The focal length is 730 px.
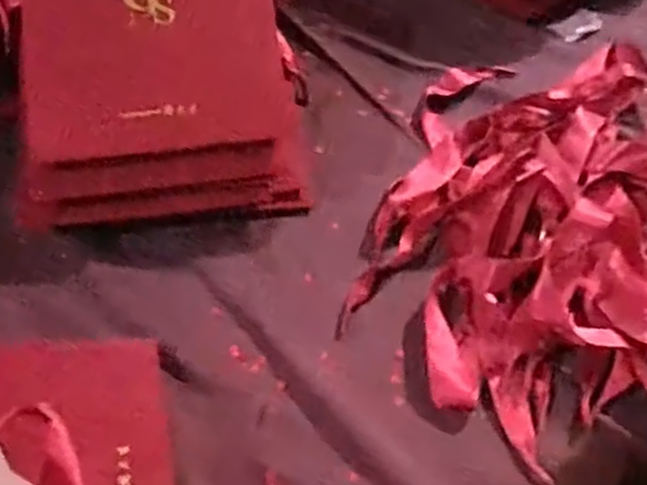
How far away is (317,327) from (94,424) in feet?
0.42

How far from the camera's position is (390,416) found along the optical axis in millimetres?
380

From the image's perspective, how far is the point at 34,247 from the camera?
1.268ft

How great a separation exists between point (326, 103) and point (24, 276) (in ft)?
0.74

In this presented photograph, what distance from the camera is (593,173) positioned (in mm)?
438

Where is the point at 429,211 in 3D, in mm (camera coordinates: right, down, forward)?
(62, -18, 430)

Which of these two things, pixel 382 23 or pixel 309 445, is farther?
pixel 382 23

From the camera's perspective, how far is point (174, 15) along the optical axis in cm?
40.0

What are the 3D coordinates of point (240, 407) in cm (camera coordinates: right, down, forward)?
(-4.2, 8.3, 37.0)

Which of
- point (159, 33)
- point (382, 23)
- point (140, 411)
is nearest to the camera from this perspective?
point (140, 411)

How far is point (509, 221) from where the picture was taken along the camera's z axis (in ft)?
1.36

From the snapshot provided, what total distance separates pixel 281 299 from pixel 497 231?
0.13 m

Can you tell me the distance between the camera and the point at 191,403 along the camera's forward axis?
1.197ft

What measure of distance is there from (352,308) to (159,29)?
189mm

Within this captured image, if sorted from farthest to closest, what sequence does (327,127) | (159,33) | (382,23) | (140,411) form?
(382,23), (327,127), (159,33), (140,411)

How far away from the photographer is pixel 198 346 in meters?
0.38

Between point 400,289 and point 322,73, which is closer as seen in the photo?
point 400,289

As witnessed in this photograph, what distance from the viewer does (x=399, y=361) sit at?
396 millimetres

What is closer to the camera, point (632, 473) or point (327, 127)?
point (632, 473)

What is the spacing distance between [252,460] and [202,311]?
0.08m

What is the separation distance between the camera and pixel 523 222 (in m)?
0.42

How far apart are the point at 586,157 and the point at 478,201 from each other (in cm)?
6.8

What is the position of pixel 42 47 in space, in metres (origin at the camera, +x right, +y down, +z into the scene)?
(-0.149, -0.103, 0.371)
